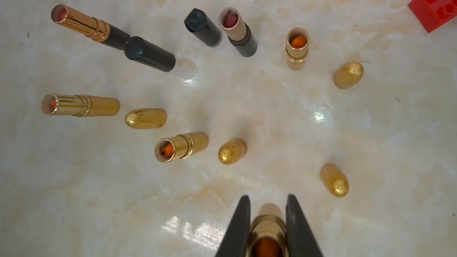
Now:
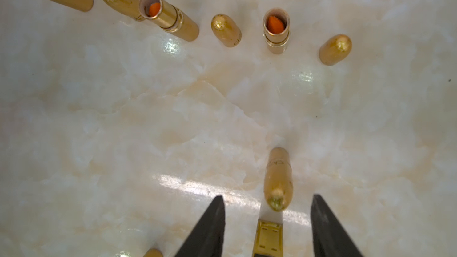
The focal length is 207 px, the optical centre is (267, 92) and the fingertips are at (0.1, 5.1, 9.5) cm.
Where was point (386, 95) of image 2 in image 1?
[388, 224]
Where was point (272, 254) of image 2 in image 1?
out of view
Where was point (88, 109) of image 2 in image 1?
[102, 206]
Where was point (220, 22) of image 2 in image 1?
[226, 155]
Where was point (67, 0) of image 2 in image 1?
[98, 112]
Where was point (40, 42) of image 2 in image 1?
[70, 139]
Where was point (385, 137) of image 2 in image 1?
out of view
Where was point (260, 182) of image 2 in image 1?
out of view
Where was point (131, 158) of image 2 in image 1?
out of view
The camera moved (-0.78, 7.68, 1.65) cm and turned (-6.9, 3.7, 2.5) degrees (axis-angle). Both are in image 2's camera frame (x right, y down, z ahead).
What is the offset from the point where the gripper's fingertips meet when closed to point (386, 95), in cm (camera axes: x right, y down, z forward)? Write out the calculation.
In image 1: (388, 224)
Lens distortion: small, but non-square pixels can throw off triangulation
Estimated depth ≈ 18.0 cm
Right of the camera = (x - centre x) * depth / focal length = (386 - 267) * 18.0 / 207 = 10.3 cm
Down from the camera = (y - centre y) * depth / focal length = (95 - 92) * 18.0 / 207 = 0.3 cm
From the fingertips = (right, down, depth) - fingertips = (10.3, 0.3, 18.0) - (0.1, 5.1, 9.5) = (10.2, -4.8, 8.5) cm
Would the fingertips close on that exact spot? no
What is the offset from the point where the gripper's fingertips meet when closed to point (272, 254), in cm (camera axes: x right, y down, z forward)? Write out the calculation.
In image 1: out of view, so can't triangulate
Estimated depth ≈ 14.9 cm
Right of the camera ≈ 0.4 cm
Down from the camera ≈ 10.9 cm
From the fingertips = (right, down, depth) - fingertips = (0.4, 10.9, 14.9) - (0.1, 5.1, 9.5) = (0.3, 5.8, 5.4) cm
Would the fingertips close on that exact spot? no
